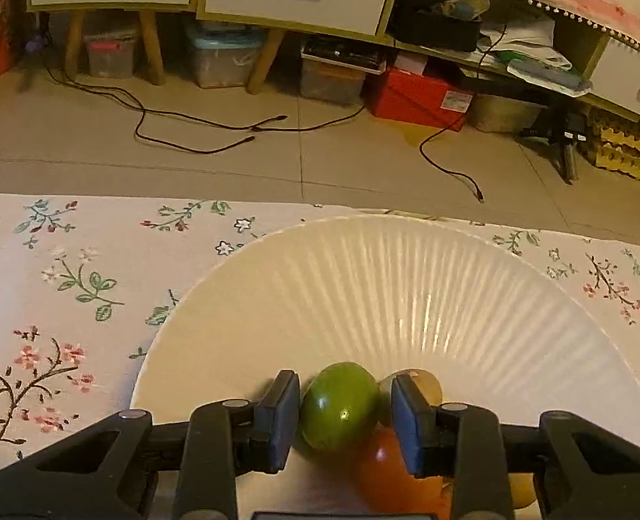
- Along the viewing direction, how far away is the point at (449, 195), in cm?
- 91.7 centimetres.
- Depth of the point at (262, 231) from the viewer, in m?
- 0.251 metres.
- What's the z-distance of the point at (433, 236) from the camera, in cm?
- 21.5 centimetres.
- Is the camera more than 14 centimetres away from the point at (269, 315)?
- Yes.
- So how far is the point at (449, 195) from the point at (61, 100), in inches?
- 33.9 inches.
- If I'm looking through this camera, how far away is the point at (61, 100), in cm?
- 89.8 centimetres.
